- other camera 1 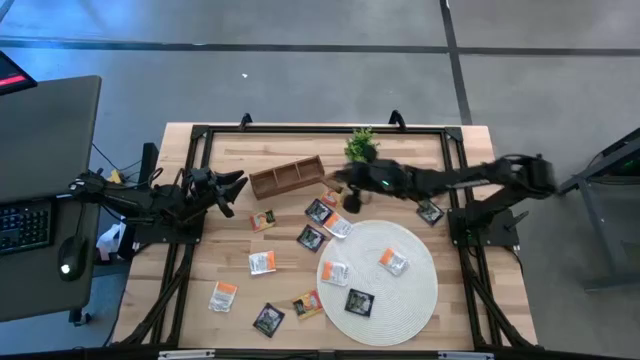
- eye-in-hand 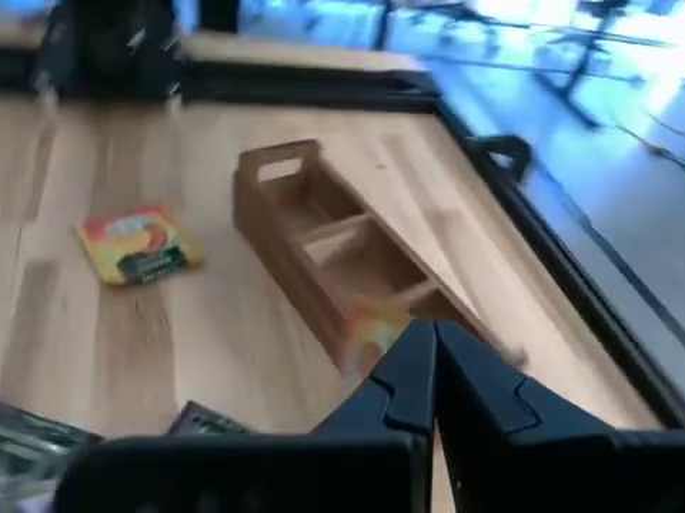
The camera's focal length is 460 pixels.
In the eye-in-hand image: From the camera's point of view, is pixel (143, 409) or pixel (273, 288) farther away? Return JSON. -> {"value": "pixel (273, 288)"}
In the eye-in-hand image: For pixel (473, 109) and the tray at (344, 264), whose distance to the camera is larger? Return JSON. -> {"value": "pixel (473, 109)"}
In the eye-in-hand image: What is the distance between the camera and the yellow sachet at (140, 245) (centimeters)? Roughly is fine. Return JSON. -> {"value_cm": 36}
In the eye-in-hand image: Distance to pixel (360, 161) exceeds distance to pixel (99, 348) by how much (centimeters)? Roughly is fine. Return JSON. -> {"value_cm": 19}
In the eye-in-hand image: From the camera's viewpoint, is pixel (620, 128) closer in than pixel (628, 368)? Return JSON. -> {"value": false}
